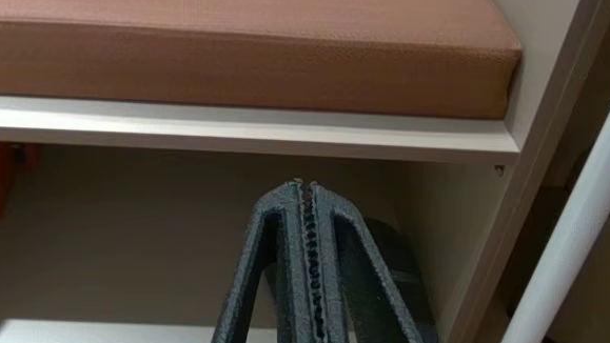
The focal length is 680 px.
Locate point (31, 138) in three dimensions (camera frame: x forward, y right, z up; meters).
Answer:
(0.679, -0.283, 0.034)

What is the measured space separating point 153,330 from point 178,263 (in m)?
0.13

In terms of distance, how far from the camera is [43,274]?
98.6 cm

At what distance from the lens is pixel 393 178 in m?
1.21

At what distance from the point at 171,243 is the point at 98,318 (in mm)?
181

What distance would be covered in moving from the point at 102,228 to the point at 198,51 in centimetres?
48.6

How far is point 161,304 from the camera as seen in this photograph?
97.4 cm

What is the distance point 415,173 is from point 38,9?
2.038 ft

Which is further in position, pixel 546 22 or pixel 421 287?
pixel 421 287

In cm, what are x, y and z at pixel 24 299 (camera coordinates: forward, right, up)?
(94.6, -41.4, -18.8)

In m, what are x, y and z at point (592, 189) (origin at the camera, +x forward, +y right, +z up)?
(0.651, 0.261, -0.019)

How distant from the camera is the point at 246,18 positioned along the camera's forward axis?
70.6 cm

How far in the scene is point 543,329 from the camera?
2.476ft

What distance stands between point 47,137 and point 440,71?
1.348ft

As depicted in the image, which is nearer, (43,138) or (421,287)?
(43,138)

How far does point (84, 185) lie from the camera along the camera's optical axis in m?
1.15

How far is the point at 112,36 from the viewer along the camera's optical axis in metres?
0.68

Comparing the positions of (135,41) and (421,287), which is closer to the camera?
(135,41)

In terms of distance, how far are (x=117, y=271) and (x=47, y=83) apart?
0.39 metres

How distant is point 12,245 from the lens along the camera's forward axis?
40.18 inches

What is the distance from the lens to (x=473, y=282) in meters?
0.84
